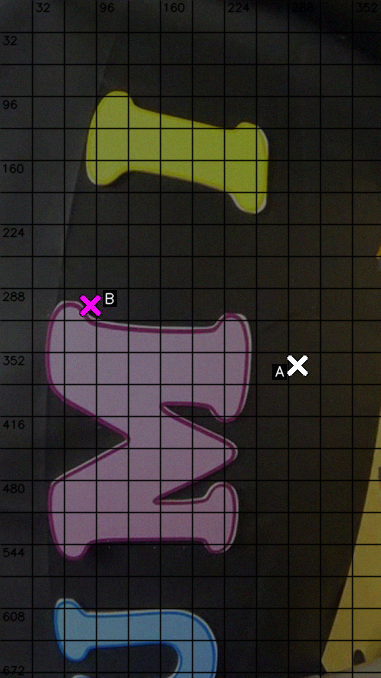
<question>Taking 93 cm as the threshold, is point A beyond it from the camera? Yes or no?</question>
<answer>no</answer>
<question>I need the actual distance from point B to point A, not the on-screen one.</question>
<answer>My estimate is 31.8 cm.</answer>
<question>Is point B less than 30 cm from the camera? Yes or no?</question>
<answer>no</answer>
